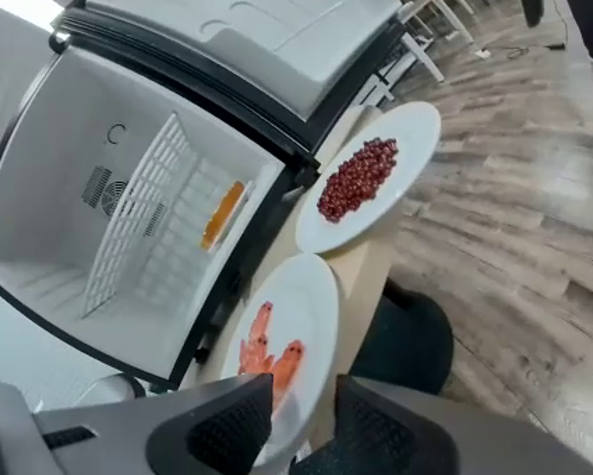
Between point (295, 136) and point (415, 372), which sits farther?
point (415, 372)

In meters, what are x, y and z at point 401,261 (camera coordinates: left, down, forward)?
(-0.545, 0.116, 1.020)

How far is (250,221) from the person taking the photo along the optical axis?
0.29m

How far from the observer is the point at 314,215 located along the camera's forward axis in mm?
200

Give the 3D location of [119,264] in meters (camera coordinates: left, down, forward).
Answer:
(0.345, 0.040, 0.343)

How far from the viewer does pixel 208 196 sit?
1.516 feet

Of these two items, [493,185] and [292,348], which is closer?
[292,348]

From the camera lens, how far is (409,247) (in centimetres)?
102.3

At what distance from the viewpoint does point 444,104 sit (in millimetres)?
1429

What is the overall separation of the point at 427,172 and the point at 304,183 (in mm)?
1264

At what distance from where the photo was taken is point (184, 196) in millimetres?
447

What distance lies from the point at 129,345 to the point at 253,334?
0.29m

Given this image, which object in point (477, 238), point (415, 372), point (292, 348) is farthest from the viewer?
point (477, 238)

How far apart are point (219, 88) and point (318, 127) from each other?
4.96 inches

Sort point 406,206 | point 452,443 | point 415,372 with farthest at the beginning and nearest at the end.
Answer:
1. point 406,206
2. point 415,372
3. point 452,443

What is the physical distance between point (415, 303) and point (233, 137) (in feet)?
2.88

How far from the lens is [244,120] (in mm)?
252

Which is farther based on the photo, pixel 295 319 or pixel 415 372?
pixel 415 372

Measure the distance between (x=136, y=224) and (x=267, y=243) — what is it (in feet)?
0.85

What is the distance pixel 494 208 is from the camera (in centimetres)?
70.7

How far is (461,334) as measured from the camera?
572 millimetres

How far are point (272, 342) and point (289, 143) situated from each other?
0.23m

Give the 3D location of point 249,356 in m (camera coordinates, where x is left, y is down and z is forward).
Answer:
(0.036, 0.086, 0.137)
